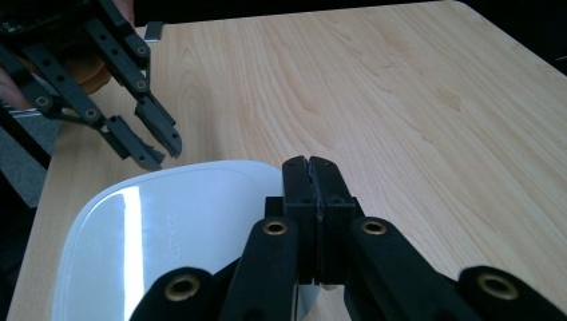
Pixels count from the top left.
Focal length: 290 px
The z-distance from the camera to the surface at (x=80, y=157) is 265 millimetres.
In this image, the depth of the surface at (x=143, y=162) is roughly 170 millimetres.
Seen from the camera, the surface at (x=47, y=137) lies further off than the surface at (x=556, y=228) by about 870 millimetres.
The surface at (x=316, y=306) is at a depth of 198 millimetres.
Going straight from the surface at (x=47, y=137) to the surface at (x=313, y=198) covers 1381 millimetres.
